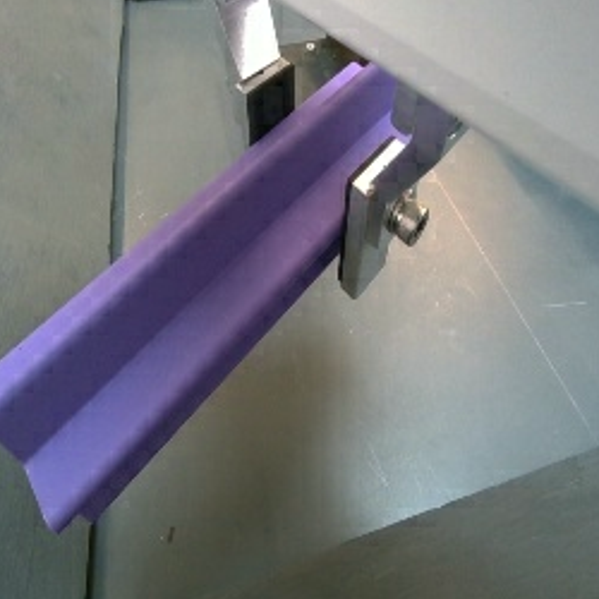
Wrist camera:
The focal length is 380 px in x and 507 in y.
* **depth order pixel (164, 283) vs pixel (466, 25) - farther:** pixel (164, 283)
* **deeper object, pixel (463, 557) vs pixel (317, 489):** pixel (317, 489)
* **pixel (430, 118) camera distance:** 11.0 centimeters
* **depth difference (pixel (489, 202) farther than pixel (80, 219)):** 4.5 centimeters
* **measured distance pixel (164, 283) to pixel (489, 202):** 26.1 centimeters
